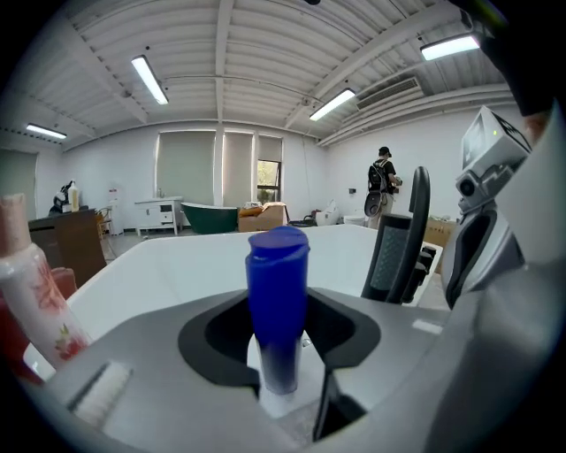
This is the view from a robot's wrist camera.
How far back from the lens is the blue bottle at x=276, y=302? Give it in m. Use a full sentence. -> The distance from the camera to the blue bottle at x=276, y=302 is 0.07 metres.
Guess how far pixel x=323, y=119 is from the lens. Give it in m. Use a full sentence. -> The estimated depth of pixel x=323, y=119 from the camera is 2.99 metres.
How far off is pixel x=177, y=187 from whoever took this picture? Give it in m. Use a full sentence. -> The distance from the camera to pixel x=177, y=187 is 2.83 metres.
Need the closer of pixel x=175, y=185 and pixel x=352, y=156 to the camera. Use a full sentence. -> From the camera's viewpoint, the closer of pixel x=175, y=185 and pixel x=352, y=156 is pixel x=175, y=185.
Between pixel x=194, y=204 and pixel x=264, y=141, which is nearer the lens? Use a full sentence. -> Looking at pixel x=264, y=141 and pixel x=194, y=204, what sits nearer the lens is pixel x=194, y=204.
I want to know how far pixel x=188, y=126 is from the camera. Give it in m. Use a full sentence. -> Relative to the camera, pixel x=188, y=126 sits at a depth of 2.59 metres.
